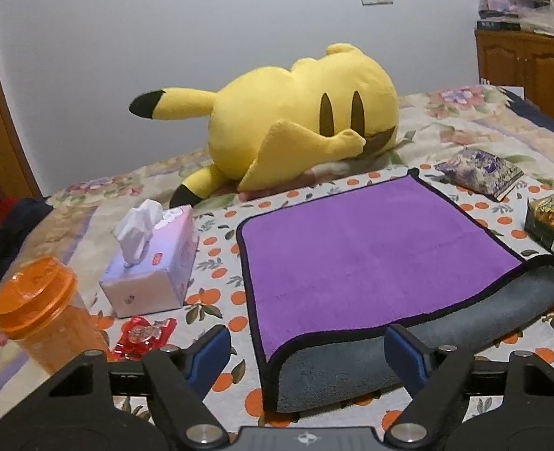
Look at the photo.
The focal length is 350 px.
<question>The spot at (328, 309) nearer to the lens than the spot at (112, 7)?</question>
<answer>Yes.</answer>
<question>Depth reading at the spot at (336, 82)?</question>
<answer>24.0 in.</answer>
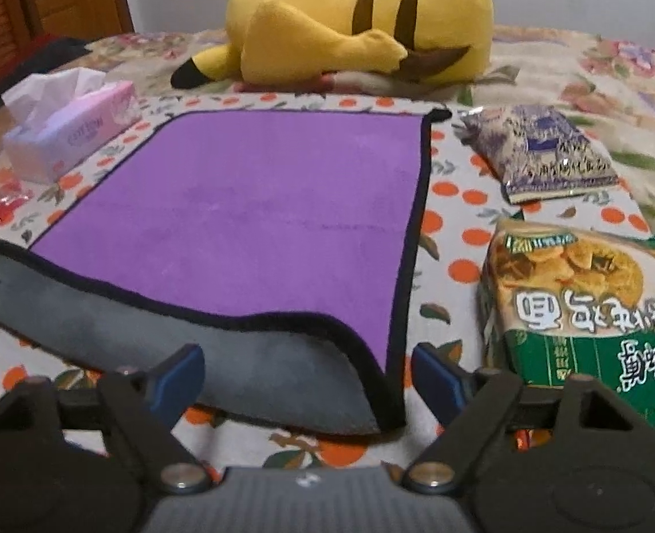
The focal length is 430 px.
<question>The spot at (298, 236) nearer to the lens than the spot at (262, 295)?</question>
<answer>No.</answer>
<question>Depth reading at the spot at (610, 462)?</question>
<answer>2.0 in.</answer>
